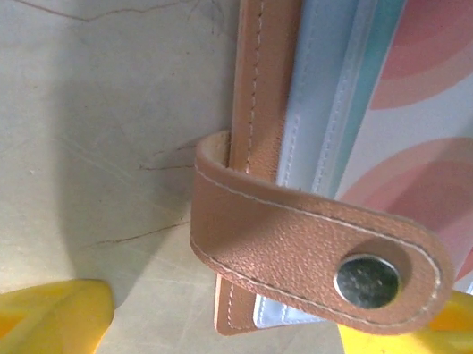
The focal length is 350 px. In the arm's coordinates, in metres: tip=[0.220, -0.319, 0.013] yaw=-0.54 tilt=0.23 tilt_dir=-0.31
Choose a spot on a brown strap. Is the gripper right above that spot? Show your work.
Brown strap: at (275, 240)
Going straight down, the gripper lands at: (213, 284)
Gap right in the image ≈ 0.004 m
Gap up in the image ≈ 0.035 m
Image right, in the arm's axes = (cos(yaw), sin(yaw)) = (cos(-0.54), sin(-0.54)) = (0.858, -0.514)
Image up, in the arm's axes = (-sin(yaw), cos(yaw)) = (0.514, 0.858)
Move = gap right * image right + gap up * image up = 0.004 * (0.858, -0.514) + 0.035 * (0.514, 0.858) = (0.021, 0.028) m
Goal = tip + move = (0.220, -0.319) + (0.021, 0.028) = (0.241, -0.291) m
Length of the move = sqrt(0.021^2 + 0.028^2) = 0.035 m
Lined up (within 0.02 m)? 0.035 >= 0.02, so no
